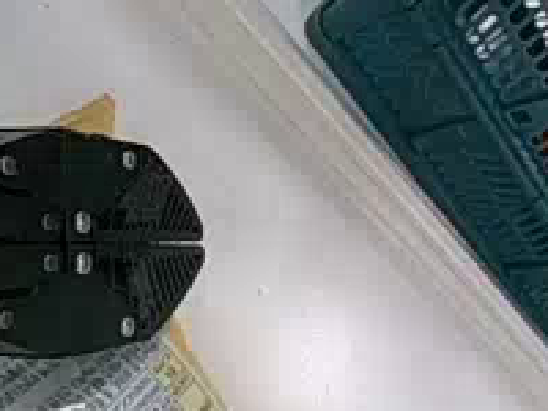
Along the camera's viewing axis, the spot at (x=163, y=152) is 26.0 centimeters out.
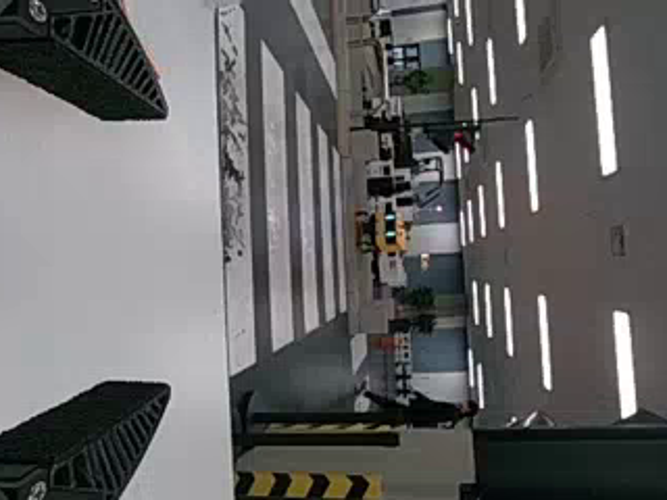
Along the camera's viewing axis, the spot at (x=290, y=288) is 363.9 centimeters out.
